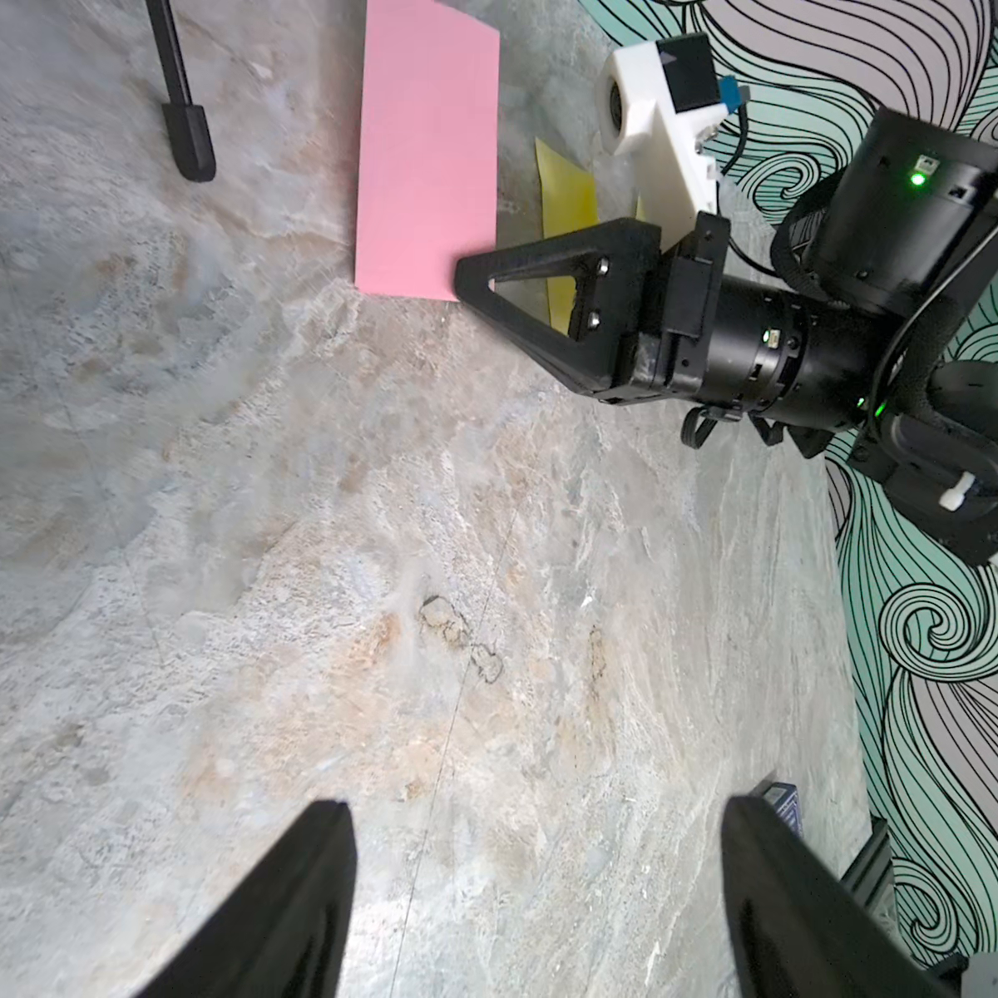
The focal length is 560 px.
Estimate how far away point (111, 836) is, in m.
0.16
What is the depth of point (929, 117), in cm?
62.2
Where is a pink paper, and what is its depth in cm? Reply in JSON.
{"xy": [427, 130], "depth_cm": 26.2}
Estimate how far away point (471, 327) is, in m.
0.30
